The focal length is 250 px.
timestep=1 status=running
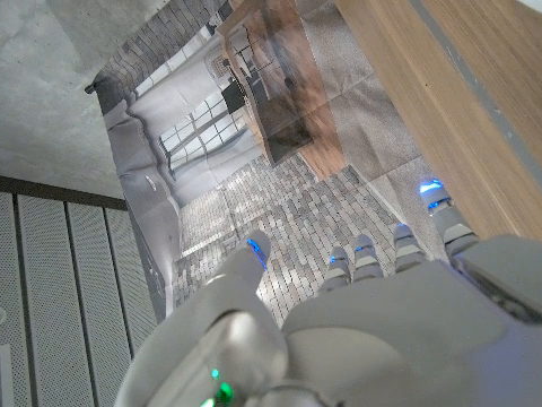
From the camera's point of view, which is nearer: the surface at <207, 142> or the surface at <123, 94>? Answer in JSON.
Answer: {"value": "surface at <207, 142>"}
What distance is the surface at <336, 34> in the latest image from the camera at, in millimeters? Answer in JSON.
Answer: {"value_mm": 623}
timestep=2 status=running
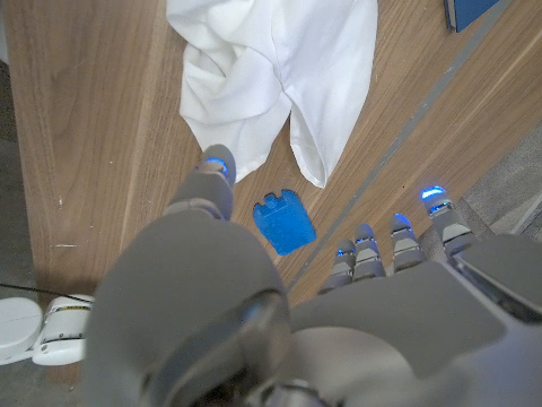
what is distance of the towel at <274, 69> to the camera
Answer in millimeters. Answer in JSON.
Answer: {"value_mm": 231}
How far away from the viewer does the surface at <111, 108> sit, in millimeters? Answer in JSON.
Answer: {"value_mm": 309}
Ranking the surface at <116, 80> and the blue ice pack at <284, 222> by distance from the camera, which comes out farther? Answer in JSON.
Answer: {"value": "blue ice pack at <284, 222>"}
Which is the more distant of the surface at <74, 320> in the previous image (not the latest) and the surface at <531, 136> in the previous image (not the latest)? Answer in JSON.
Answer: {"value": "surface at <74, 320> in the previous image (not the latest)"}
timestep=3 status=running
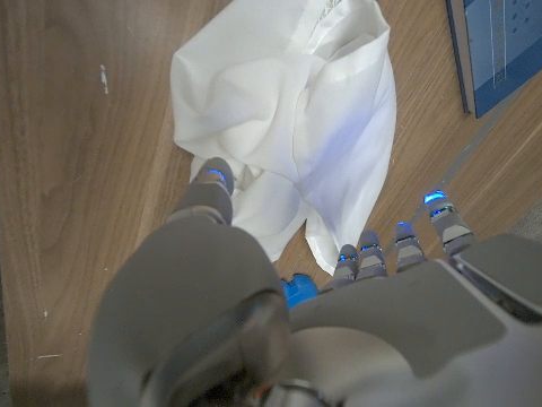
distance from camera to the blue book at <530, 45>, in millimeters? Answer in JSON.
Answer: {"value_mm": 234}
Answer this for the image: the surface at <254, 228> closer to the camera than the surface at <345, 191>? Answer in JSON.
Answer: {"value": true}
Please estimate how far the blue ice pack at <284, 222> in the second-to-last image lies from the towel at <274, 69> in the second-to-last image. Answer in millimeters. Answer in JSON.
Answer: {"value_mm": 254}
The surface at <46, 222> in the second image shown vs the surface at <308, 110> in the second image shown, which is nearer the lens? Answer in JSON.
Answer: {"value": "surface at <308, 110> in the second image shown"}
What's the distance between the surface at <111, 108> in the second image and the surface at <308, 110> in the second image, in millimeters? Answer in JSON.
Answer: {"value_mm": 222}
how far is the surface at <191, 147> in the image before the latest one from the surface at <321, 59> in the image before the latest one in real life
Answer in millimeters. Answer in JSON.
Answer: {"value_mm": 194}
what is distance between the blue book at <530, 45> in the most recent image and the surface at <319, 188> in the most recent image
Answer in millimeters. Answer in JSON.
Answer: {"value_mm": 257}
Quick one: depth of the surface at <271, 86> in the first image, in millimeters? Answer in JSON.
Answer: {"value_mm": 700}
